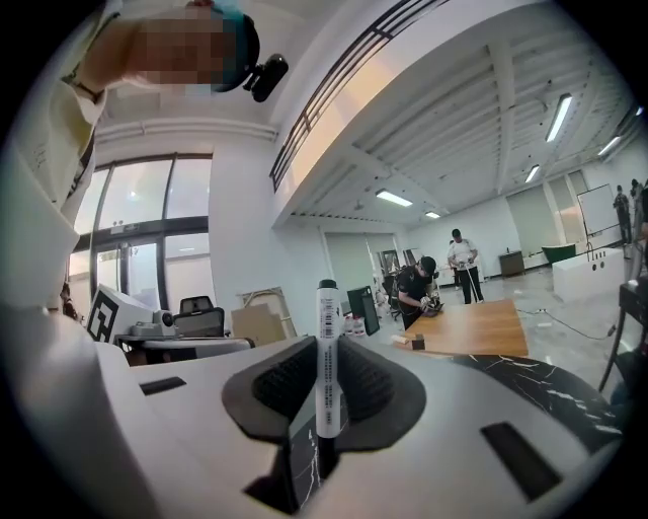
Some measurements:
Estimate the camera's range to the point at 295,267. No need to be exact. roughly 10 feet
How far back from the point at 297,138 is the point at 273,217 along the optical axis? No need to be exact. roughly 2 feet
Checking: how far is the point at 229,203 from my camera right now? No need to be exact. roughly 9 feet
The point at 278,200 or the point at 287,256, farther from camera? the point at 287,256
